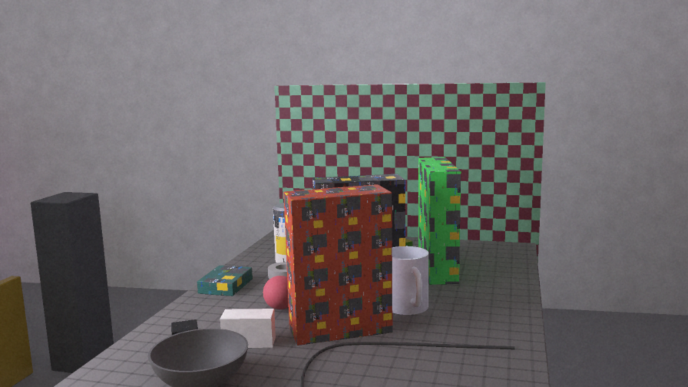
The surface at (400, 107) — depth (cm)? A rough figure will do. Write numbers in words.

one hundred fifty-three centimetres

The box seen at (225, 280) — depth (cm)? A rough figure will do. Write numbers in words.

one hundred fifteen centimetres

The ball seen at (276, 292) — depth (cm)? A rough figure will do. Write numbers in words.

one hundred five centimetres

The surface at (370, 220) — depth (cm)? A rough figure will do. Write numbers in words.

ninety-three centimetres

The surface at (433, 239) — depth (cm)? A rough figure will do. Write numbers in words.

one hundred sixteen centimetres

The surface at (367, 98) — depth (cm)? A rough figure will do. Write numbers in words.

one hundred fifty-four centimetres

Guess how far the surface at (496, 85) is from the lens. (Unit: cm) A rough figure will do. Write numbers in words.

one hundred forty-six centimetres

